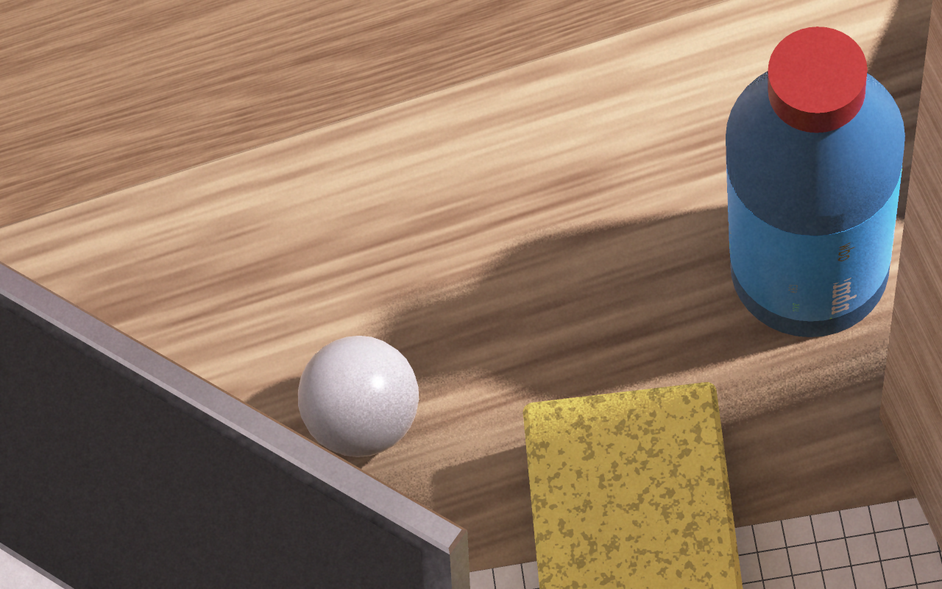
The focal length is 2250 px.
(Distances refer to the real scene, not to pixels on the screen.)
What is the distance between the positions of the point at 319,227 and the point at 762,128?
0.21 metres

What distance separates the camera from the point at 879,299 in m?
0.81

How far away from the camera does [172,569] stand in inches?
27.50

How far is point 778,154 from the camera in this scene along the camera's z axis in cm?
70.8

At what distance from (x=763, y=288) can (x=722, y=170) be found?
2.81 inches

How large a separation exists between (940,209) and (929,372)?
9.9 cm

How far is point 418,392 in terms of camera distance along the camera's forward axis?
0.80 m

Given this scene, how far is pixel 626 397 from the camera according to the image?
2.511ft

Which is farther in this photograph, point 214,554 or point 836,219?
point 836,219

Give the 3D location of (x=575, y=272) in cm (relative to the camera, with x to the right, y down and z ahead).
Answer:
(3.8, -0.8, 83.0)

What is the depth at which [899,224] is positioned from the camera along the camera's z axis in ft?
2.70

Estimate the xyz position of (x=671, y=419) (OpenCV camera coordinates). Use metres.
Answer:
(0.068, 0.042, 0.760)

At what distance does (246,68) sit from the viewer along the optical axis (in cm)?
175.7

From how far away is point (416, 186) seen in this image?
2.796 feet

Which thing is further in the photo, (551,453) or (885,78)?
(885,78)

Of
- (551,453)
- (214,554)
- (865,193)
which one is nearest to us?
(214,554)

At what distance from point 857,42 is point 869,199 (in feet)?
0.50
